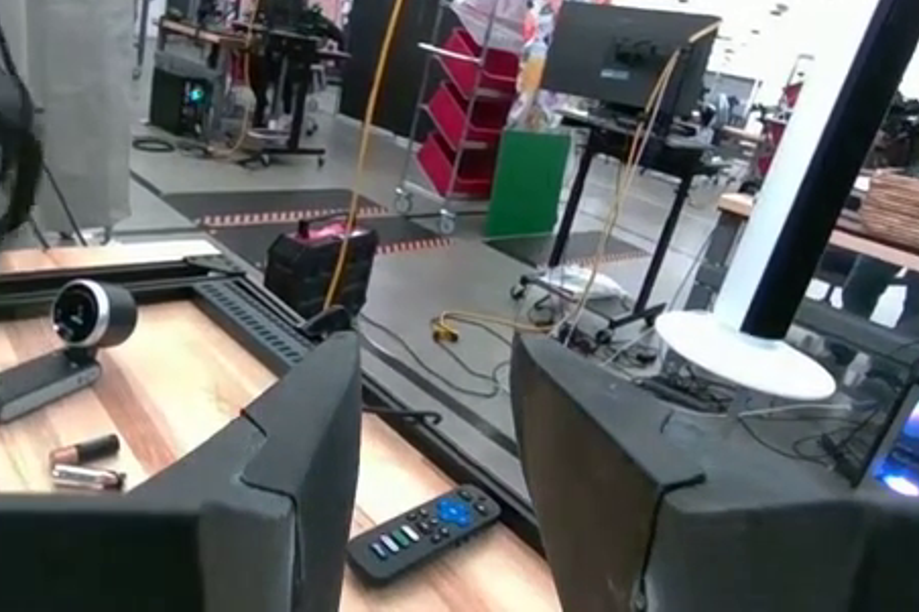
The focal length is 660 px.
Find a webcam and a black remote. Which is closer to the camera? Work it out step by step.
Webcam: pixel (76, 320), depth: about 57.9 cm
Black remote: pixel (419, 531), depth: about 47.7 cm
Compare the depths: 47.7 < 57.9
Closer to the camera: black remote
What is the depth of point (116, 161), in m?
2.542
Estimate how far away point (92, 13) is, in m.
2.249
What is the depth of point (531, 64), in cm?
414.7
